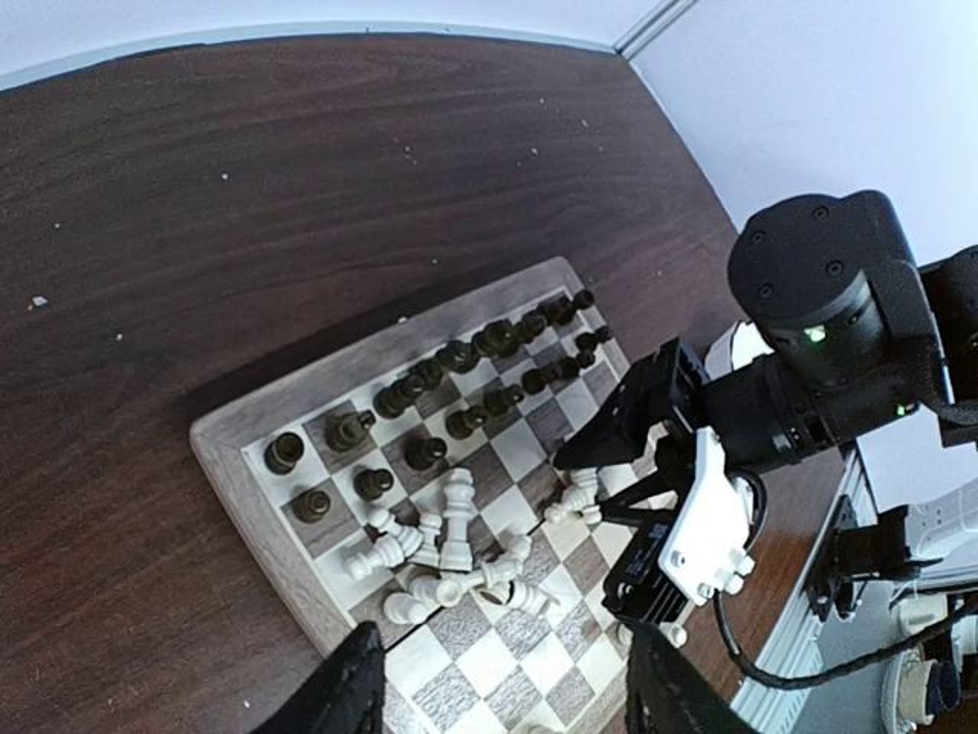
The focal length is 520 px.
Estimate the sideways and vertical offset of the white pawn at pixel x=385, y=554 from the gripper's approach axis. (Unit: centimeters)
Left by 5.8 cm and down by 8.4 cm
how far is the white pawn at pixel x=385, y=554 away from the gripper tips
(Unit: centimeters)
About 15.3 cm
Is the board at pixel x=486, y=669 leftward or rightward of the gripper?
Left
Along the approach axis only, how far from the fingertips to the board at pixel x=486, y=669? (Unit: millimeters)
About 103 mm
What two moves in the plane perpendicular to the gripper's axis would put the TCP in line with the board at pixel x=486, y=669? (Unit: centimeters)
Left by 1.1 cm and down by 16.2 cm
